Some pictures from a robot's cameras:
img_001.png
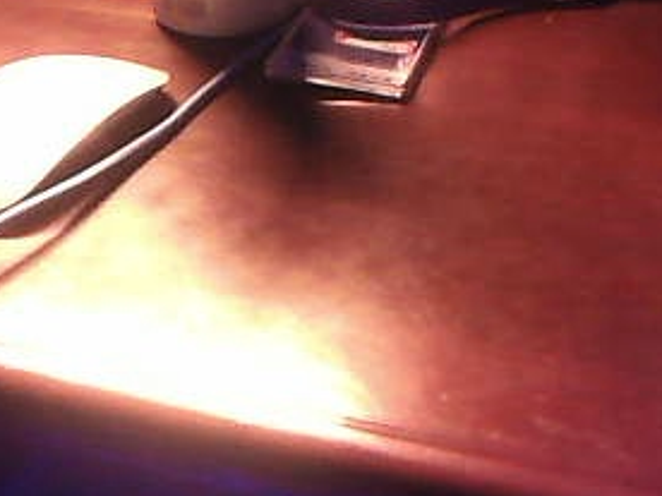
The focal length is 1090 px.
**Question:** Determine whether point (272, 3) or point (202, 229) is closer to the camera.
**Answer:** point (202, 229)

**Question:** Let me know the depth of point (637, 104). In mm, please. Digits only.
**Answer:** 420

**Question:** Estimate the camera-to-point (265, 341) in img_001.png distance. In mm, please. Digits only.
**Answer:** 313

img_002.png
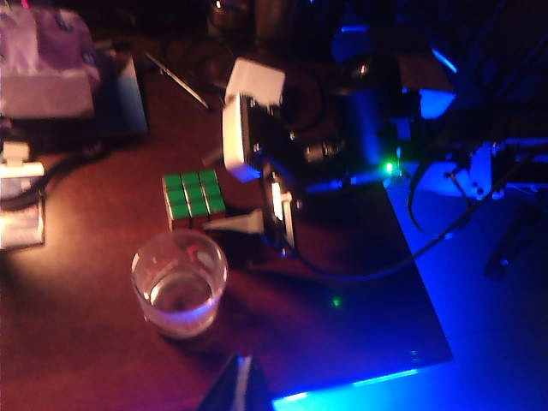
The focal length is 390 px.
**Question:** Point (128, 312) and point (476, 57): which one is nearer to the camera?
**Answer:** point (128, 312)

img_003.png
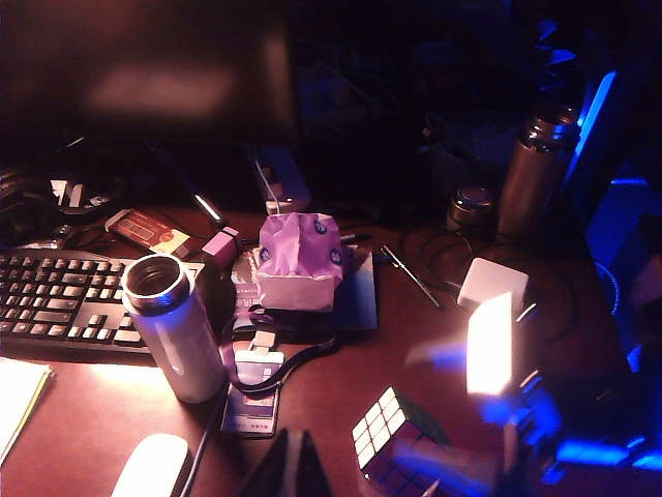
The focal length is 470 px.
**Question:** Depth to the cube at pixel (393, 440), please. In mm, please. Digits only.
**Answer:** 384

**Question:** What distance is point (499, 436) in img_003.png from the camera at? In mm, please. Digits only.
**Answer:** 535

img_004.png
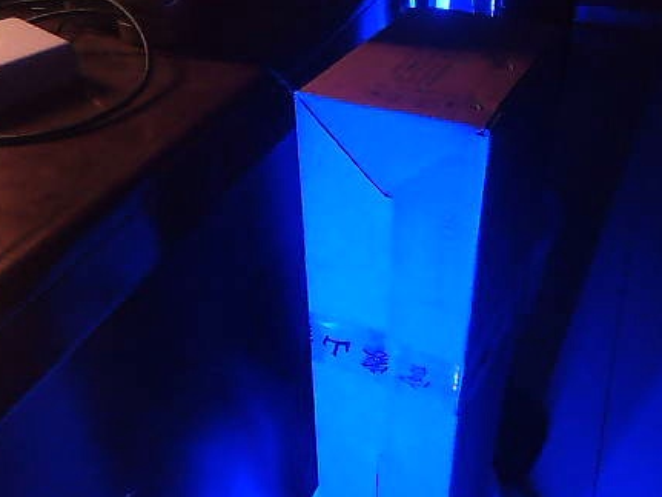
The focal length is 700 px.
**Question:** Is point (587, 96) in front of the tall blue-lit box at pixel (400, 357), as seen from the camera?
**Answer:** no

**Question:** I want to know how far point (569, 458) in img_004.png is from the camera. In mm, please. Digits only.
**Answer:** 1097

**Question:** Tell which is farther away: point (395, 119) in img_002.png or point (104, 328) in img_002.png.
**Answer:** point (104, 328) in img_002.png

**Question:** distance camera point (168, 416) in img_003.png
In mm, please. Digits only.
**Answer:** 554

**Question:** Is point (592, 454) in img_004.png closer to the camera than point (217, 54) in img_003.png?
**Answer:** no

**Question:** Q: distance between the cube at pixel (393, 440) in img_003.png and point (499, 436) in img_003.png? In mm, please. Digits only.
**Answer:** 211

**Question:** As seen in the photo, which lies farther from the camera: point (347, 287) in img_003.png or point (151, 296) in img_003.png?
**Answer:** point (347, 287) in img_003.png

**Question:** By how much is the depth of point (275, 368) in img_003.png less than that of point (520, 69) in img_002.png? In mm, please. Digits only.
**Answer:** 1121

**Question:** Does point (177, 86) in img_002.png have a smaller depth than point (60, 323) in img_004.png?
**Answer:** no

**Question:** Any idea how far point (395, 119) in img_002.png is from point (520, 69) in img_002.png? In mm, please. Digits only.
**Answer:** 1771

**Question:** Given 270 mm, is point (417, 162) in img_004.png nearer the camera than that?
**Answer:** no

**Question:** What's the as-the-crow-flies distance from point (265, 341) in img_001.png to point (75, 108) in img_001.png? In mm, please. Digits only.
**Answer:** 141

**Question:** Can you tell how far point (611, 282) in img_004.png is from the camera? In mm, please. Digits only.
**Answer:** 1445

